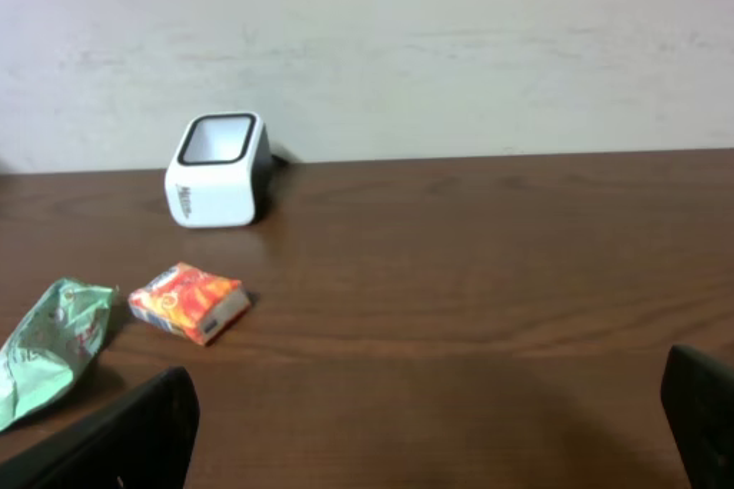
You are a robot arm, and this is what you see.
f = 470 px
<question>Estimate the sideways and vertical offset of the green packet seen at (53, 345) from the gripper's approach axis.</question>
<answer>0.233 m left, 0.119 m down</answer>
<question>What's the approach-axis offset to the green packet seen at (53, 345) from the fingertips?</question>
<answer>around 0.163 m</answer>
